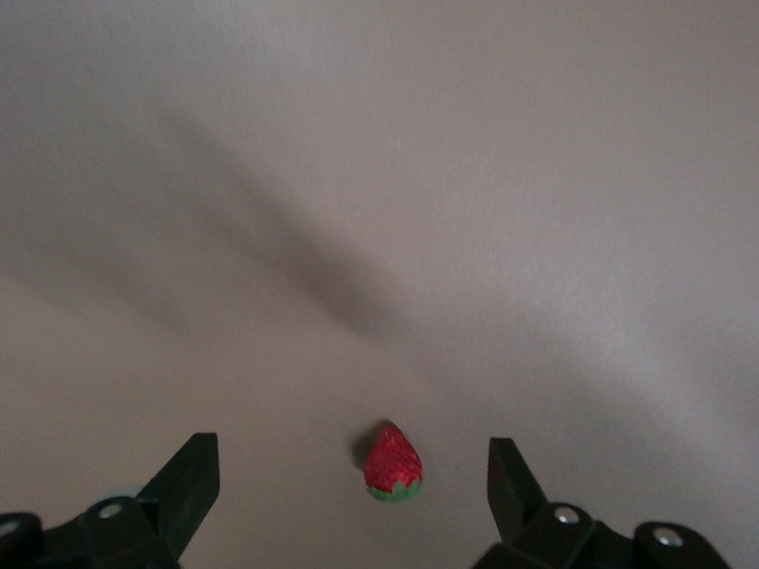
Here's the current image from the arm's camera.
* **width (the red strawberry):** 29 mm
* **the red strawberry depth:** 231 mm
